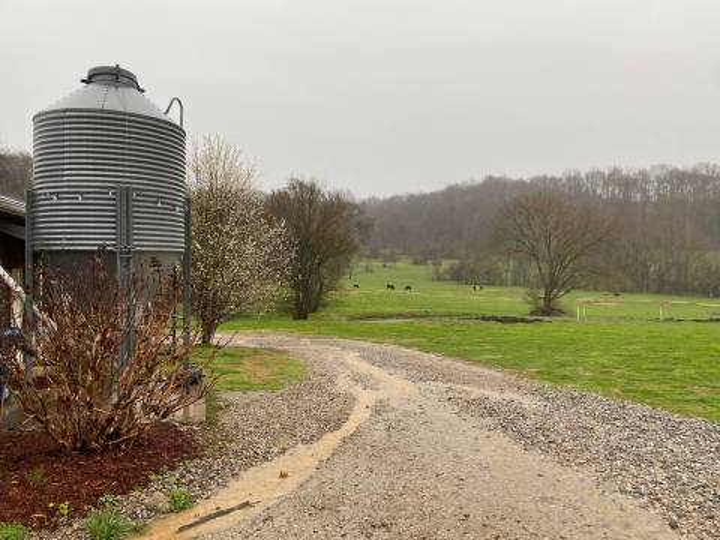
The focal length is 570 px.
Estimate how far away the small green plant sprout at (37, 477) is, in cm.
743.0
